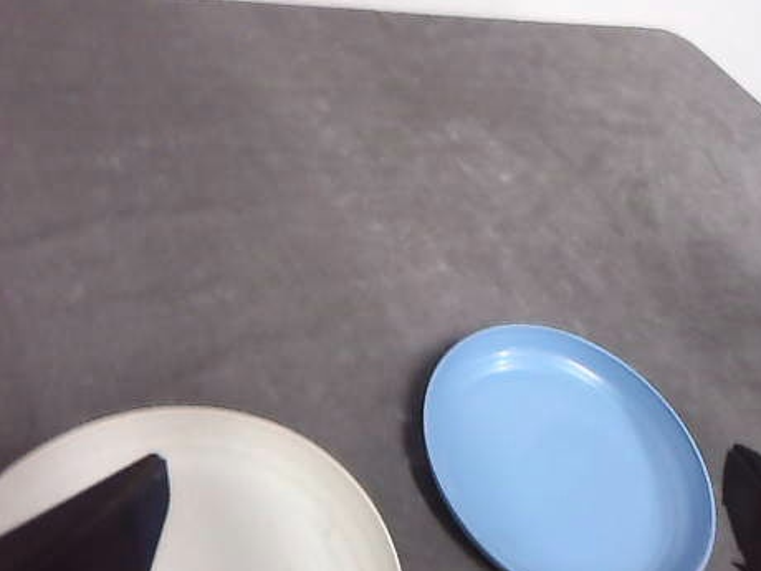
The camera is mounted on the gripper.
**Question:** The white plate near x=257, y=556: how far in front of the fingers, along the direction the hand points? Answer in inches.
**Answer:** About 8.0 in.

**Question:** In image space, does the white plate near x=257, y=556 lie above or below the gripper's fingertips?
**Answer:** Below.

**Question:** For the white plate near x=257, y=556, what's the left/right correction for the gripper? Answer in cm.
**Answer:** Left: 9.7 cm.

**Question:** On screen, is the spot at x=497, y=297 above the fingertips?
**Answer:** Yes.

